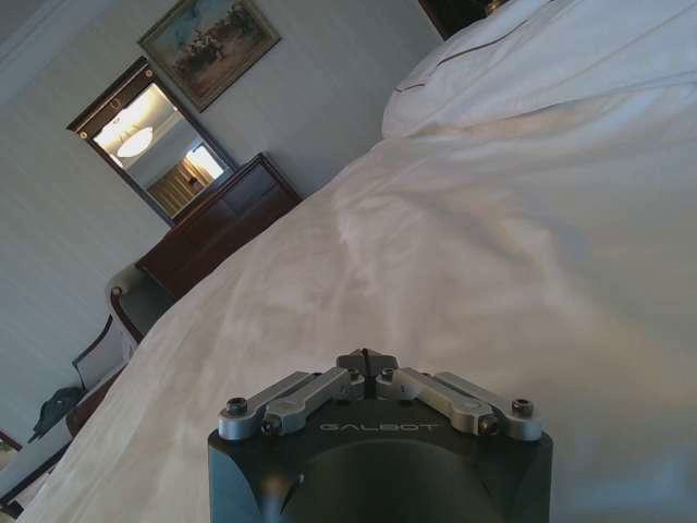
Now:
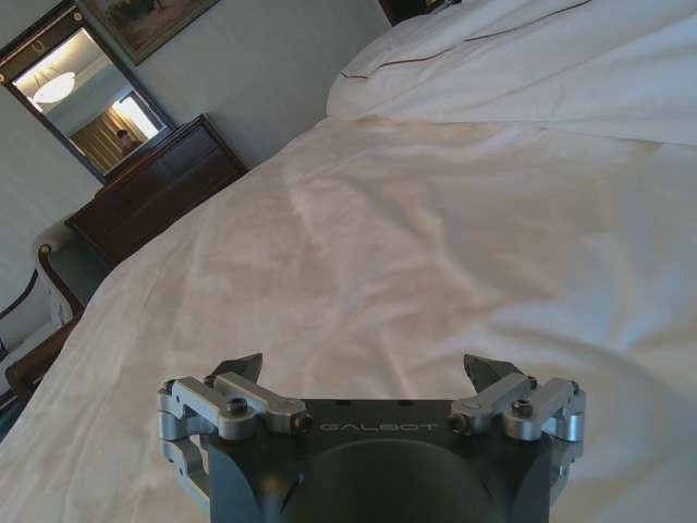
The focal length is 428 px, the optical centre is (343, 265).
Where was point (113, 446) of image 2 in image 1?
out of view
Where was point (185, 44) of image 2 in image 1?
[245, 87]
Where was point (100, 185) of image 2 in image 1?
[168, 228]
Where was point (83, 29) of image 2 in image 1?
[153, 84]
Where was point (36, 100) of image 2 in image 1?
[118, 155]
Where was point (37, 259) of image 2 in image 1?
[110, 302]
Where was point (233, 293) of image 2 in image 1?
[261, 344]
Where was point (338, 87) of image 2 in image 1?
[392, 105]
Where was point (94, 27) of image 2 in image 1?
[163, 81]
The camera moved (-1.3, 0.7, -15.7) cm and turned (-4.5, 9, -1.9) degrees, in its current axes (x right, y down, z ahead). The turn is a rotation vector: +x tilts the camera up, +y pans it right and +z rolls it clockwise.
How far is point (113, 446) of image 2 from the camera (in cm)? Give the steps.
In image 1: out of view, so can't triangulate
Depth by eye: about 50.8 cm
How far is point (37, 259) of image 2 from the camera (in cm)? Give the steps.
In image 1: (110, 302)
Lens distortion: small
With the camera's turn undone = (110, 302) rotated by (4.5, -9, 1.9) degrees = (14, 261)
Parallax in x = 14 - 37 = -23 px
Pixels from centre = 14 - 343 = -329 px
Depth = (focal length * move right - pixels from centre * move ahead) / parallax = (428 * (-1.3) - (-329) * (-15.7)) / (-23) = (-556.4 - 5165.3) / (-23) = -5721.7 / (-23) = 248.8 cm
